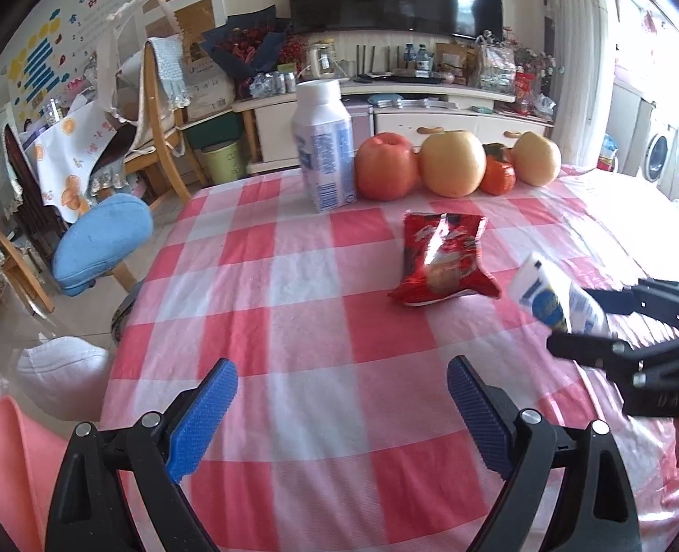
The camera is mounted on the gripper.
<question>I'd like to know how much farther the surface at 377,179 is than the surface at 284,471 from where the camera is. (in centimeters) Round it. Number only.</question>
<answer>15</answer>
<question>Would you say the surface at 375,500 sits under 20 cm away from the camera? True or false?</question>
<answer>true</answer>
<question>Find out if the surface at 539,275 is farther than 9.8 cm from the camera
True or false?</question>
<answer>true</answer>
